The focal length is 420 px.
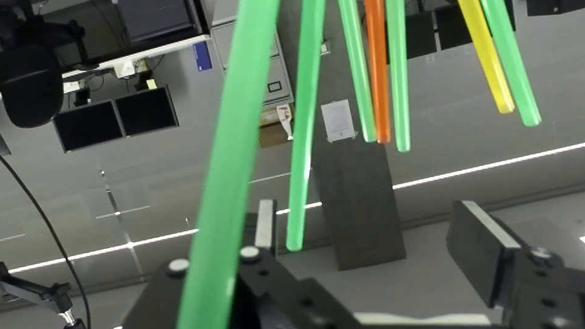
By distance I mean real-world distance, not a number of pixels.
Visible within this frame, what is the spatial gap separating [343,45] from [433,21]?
0.803 m

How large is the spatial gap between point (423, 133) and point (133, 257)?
2.974 m

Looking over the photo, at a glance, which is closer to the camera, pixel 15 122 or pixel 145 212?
pixel 15 122

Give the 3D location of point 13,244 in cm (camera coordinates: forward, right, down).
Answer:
(411.6, -279.3, 79.8)

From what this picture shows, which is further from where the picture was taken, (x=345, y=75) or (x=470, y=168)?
(x=470, y=168)

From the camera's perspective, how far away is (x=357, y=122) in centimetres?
312.9

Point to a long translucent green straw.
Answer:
[233,151]

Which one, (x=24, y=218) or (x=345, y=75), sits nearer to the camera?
(x=345, y=75)

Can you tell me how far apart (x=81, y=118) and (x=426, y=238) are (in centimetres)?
309.2

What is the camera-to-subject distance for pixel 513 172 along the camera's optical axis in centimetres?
366.8

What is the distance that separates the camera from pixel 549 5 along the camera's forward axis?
9.715ft

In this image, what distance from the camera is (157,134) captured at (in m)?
3.669

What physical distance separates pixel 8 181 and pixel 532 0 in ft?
15.366

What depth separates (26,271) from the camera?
420.1cm

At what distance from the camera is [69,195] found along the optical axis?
3907 millimetres

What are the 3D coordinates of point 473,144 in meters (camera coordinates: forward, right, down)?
(3.620, 1.537, -0.172)

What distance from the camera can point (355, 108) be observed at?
3098 millimetres

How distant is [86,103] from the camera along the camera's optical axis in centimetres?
349.1
